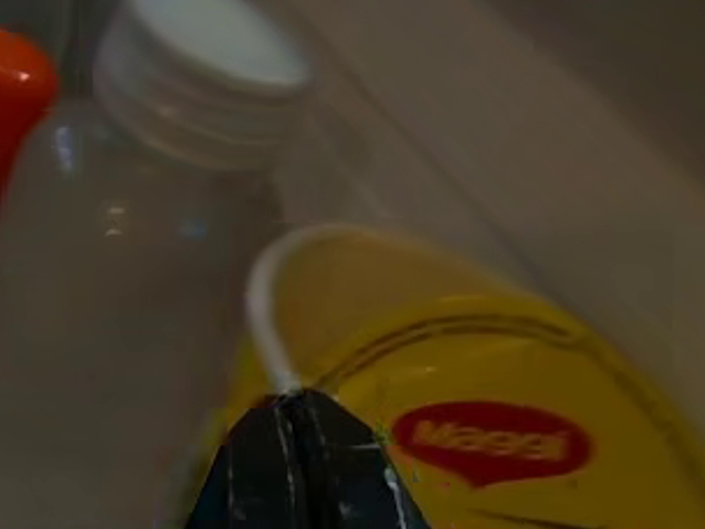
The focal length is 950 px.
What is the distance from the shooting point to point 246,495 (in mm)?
79

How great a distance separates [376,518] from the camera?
7.8 cm

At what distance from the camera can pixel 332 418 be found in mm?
93

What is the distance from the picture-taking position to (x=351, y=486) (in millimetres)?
82

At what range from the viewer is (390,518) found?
79 mm
